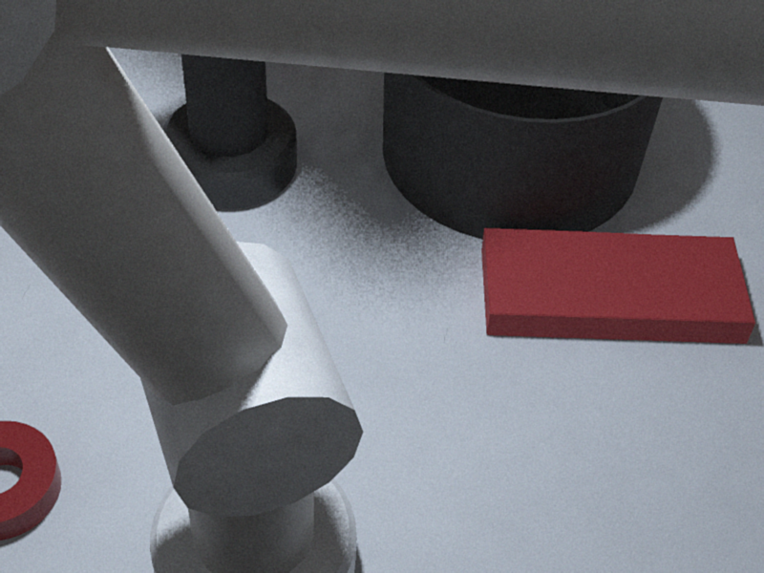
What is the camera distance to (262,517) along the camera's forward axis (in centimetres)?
57.3

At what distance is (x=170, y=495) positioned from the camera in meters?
0.655

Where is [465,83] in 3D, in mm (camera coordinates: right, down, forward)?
(66, -161, 948)

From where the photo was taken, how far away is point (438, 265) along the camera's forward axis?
823 millimetres

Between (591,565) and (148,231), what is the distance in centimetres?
37.5

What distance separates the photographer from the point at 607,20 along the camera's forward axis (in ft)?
1.241

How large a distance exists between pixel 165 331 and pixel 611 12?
19.9 cm

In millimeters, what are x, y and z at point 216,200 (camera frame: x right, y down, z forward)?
(-117, -61, 840)

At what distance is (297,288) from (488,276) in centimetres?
26.3

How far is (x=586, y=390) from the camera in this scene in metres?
0.757

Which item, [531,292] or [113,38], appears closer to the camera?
[113,38]

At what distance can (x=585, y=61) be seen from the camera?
388 millimetres

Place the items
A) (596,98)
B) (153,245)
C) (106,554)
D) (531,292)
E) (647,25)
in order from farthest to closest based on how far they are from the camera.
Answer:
1. (596,98)
2. (531,292)
3. (106,554)
4. (153,245)
5. (647,25)

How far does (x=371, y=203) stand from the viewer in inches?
33.87

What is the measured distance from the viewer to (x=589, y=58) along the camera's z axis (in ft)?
1.270

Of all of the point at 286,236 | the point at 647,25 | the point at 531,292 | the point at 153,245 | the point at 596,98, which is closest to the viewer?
the point at 647,25

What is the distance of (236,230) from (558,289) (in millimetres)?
229

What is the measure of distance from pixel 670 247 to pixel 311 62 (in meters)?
0.491

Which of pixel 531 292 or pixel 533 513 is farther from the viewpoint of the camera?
pixel 531 292

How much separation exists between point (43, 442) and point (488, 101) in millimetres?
438

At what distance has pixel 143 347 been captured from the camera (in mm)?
457

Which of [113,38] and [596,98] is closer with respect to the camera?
[113,38]

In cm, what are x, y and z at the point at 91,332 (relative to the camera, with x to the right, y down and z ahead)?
(-18.8, 3.0, 77.2)
